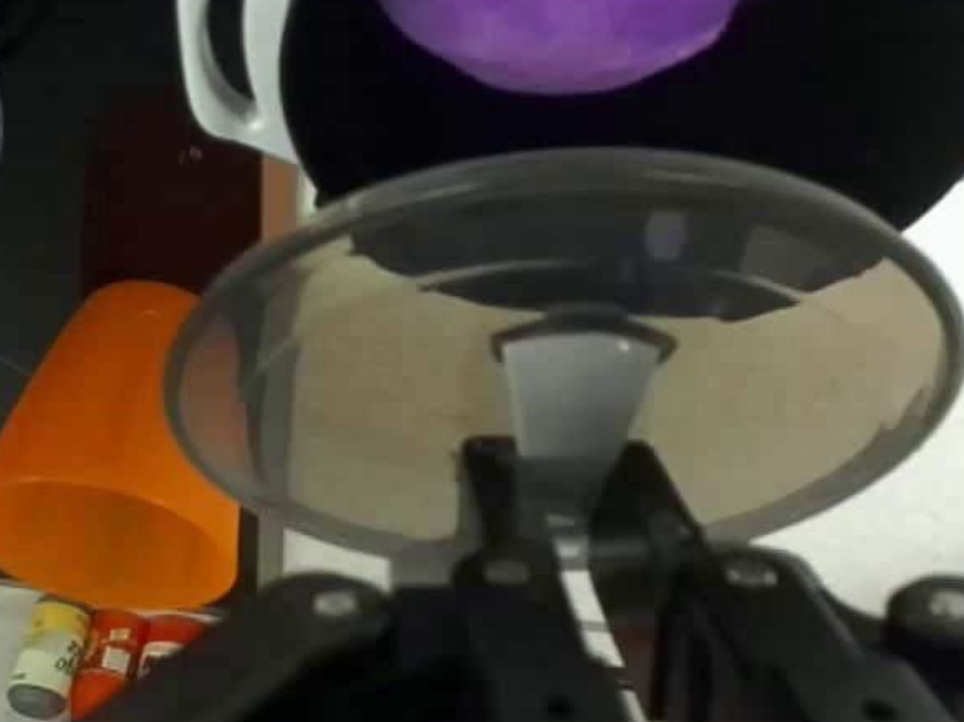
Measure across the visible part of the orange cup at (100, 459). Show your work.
Real size: about 9.6 cm
Endpoints: (100, 290), (100, 605)
Size in the image = 605 - 290 = 315 px
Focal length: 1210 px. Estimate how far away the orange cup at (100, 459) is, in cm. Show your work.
Distance = focal length * real size / size in the image = 1210 * 9.6 / 315 = 36.9 cm
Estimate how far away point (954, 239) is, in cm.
32.3
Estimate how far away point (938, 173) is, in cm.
20.1
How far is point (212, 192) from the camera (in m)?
0.342
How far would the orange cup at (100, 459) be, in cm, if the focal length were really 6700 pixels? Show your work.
Distance = focal length * real size / size in the image = 6700 * 9.6 / 315 = 204.2 cm
